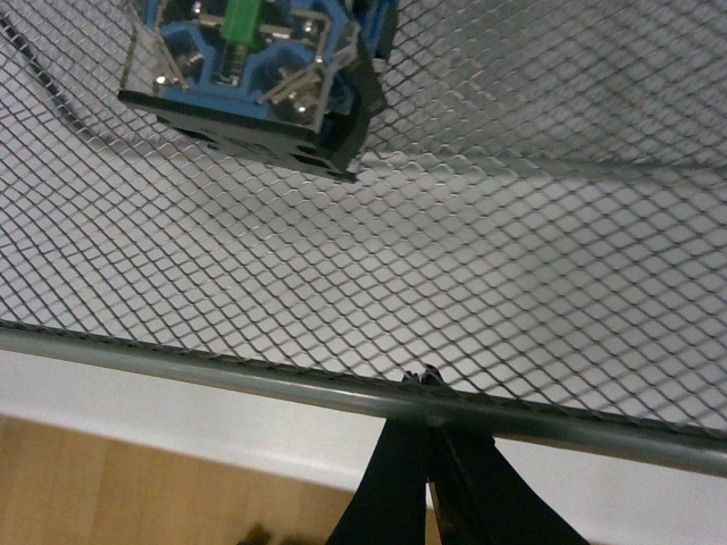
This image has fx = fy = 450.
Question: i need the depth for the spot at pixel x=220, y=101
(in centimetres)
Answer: 8.1

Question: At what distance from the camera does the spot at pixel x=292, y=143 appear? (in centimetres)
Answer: 8.6

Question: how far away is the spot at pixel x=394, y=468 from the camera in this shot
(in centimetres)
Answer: 7.1

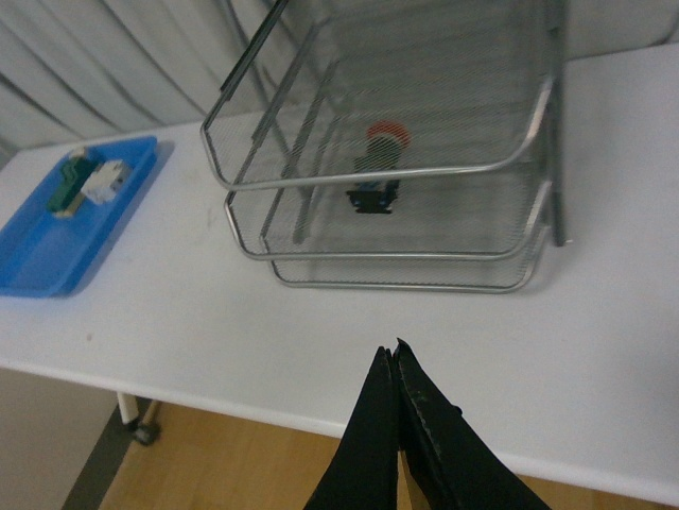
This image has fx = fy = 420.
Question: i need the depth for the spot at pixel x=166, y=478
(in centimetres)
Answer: 121.9

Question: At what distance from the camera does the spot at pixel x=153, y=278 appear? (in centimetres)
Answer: 56.0

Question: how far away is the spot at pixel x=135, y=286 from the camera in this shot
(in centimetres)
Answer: 56.5

